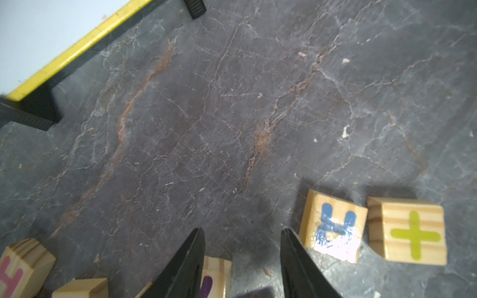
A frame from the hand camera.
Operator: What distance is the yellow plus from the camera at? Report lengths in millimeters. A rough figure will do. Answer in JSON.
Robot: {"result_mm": 90}
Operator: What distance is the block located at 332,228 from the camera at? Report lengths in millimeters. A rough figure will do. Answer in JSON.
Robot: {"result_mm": 96}
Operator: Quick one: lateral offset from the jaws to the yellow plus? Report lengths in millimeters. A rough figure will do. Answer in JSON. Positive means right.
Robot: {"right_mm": 93}
